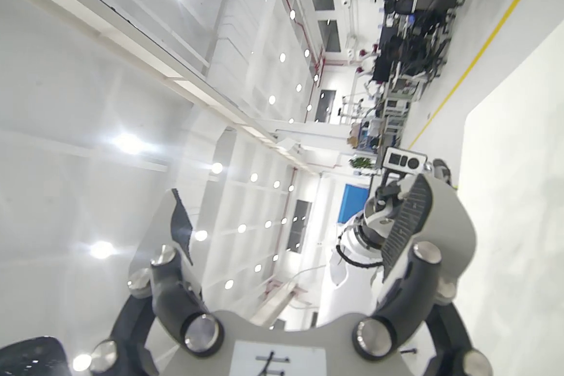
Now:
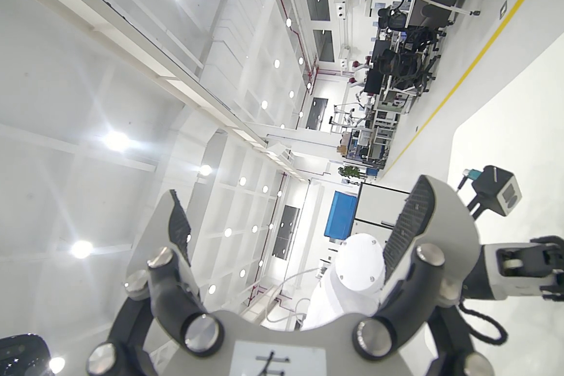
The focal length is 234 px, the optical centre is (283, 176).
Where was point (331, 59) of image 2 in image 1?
[337, 49]
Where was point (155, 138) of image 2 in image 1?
[166, 138]
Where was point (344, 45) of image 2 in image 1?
[350, 34]
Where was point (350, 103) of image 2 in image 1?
[358, 93]
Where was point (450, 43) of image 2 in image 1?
[460, 25]
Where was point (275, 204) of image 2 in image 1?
[287, 199]
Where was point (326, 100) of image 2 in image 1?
[334, 91]
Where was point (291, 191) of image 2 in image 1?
[302, 185]
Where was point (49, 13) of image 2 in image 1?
[56, 22]
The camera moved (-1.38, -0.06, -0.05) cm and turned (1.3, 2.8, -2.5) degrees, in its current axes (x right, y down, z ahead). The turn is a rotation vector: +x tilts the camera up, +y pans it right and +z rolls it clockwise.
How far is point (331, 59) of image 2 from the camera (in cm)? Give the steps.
Same point in image 1: (337, 49)
Lens distortion: small
Without the rotation = (337, 49) rotated by (-1.3, -2.8, 2.5) degrees = (330, 59)
Disparity in x = 330 - 331 = -1 px, too small to triangulate
Depth by eye ≈ 761.9 cm
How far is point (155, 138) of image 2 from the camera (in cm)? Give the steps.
Same point in image 1: (166, 138)
Lens distortion: small
Without the rotation = (166, 138) rotated by (-1.3, -2.8, 2.5) degrees = (154, 137)
Disparity in x = 154 - 155 = -1 px, too small to triangulate
Depth by eye ≈ 407.1 cm
